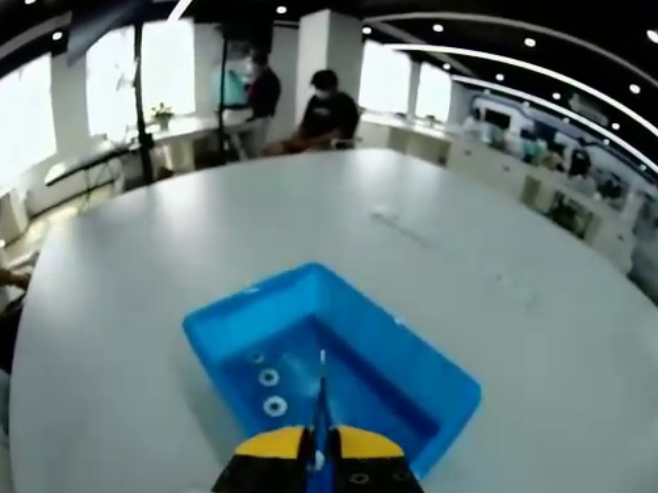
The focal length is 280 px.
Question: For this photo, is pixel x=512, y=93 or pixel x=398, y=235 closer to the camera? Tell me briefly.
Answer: Pixel x=398, y=235 is nearer the lens.

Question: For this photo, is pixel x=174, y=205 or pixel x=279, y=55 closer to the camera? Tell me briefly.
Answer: Pixel x=174, y=205 is nearer the lens.

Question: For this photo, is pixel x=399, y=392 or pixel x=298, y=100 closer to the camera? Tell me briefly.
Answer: Pixel x=399, y=392 is nearer the lens.

